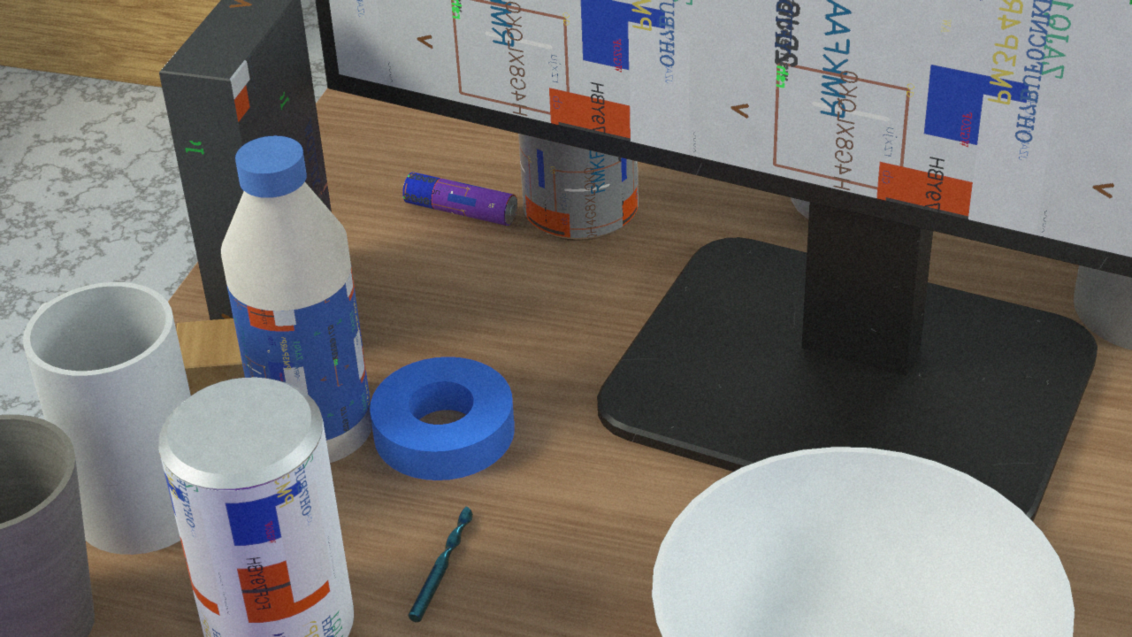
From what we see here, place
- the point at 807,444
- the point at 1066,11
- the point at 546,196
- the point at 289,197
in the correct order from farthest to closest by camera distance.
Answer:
the point at 546,196 > the point at 807,444 > the point at 289,197 > the point at 1066,11

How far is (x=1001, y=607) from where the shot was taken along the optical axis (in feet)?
2.547

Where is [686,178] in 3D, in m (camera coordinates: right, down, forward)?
(0.071, -0.082, 1.074)

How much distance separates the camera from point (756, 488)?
0.807 metres

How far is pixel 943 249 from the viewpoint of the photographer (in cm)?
101.1

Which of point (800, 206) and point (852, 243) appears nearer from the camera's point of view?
point (852, 243)

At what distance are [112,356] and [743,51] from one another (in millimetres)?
325

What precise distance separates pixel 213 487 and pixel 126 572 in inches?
6.04

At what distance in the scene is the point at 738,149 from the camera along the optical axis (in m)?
0.865

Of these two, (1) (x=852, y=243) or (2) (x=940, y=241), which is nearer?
(1) (x=852, y=243)

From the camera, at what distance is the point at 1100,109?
76.9 centimetres

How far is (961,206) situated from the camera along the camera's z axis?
82.8cm

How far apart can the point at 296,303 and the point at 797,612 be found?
26.3 cm

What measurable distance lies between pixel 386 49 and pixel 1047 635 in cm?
43.0

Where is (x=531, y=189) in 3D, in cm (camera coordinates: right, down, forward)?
(-1.9, -7.2, 102.0)

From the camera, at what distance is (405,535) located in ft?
2.807

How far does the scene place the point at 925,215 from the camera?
840 mm
